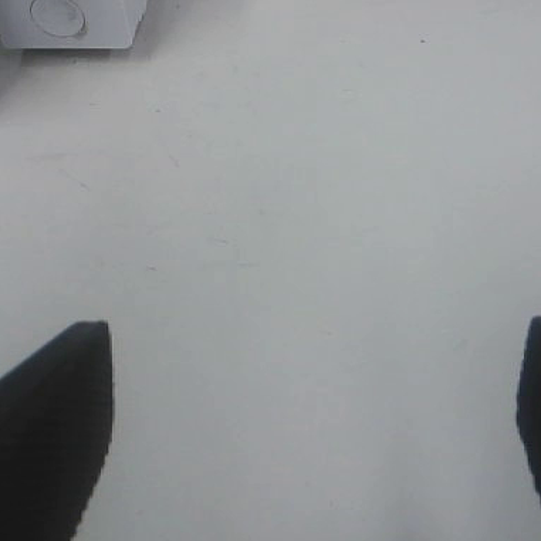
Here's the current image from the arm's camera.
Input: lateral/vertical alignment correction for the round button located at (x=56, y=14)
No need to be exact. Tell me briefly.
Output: 17 cm left and 1 cm up.
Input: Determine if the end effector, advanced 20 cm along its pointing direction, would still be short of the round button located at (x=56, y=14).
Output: yep
